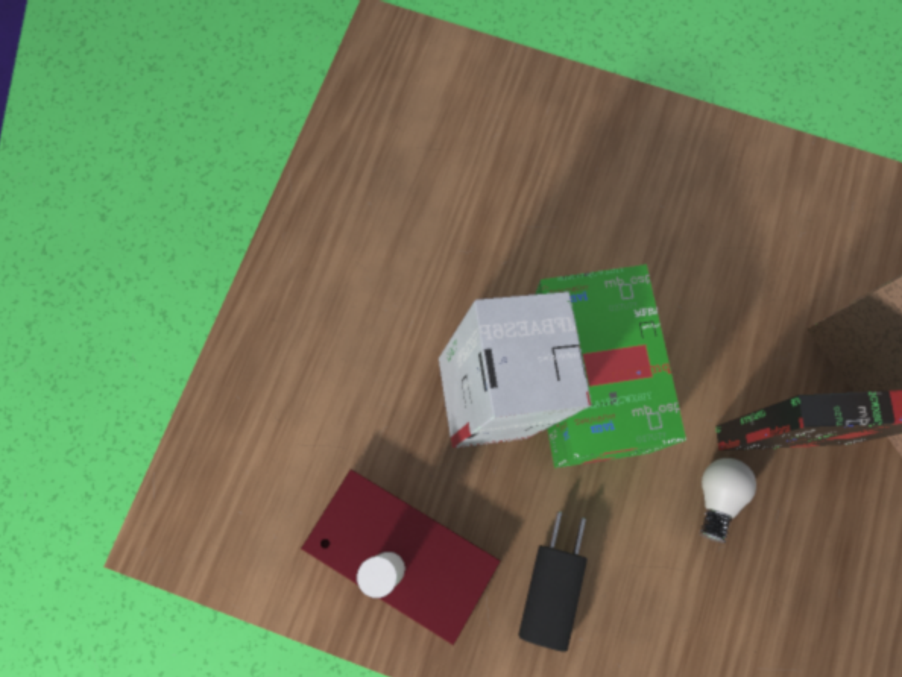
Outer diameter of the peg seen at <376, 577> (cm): 1.6
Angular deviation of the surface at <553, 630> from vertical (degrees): 87
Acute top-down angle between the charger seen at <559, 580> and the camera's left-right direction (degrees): 75
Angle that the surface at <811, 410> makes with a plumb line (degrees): 89
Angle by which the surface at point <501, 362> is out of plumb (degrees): 80
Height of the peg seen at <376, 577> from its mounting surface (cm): 5.4
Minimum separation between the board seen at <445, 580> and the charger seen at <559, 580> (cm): 1.7
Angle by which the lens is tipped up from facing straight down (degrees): 15
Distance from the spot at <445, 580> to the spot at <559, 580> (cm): 5.7
